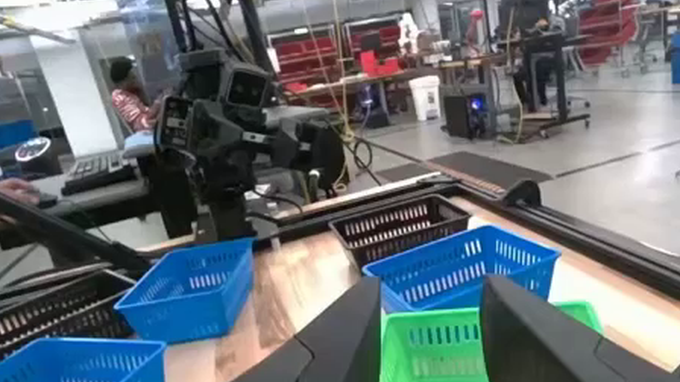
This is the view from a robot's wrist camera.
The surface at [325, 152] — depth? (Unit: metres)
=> roughly 0.640 m
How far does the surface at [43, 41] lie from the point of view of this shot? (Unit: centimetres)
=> roughly 367.0 cm
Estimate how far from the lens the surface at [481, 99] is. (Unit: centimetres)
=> roughly 433.2 cm
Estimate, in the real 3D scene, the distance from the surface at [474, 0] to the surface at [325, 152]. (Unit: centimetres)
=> roughly 437.0 cm
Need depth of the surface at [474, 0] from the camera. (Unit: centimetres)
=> roughly 447.1 cm
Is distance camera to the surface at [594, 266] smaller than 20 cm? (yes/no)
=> no
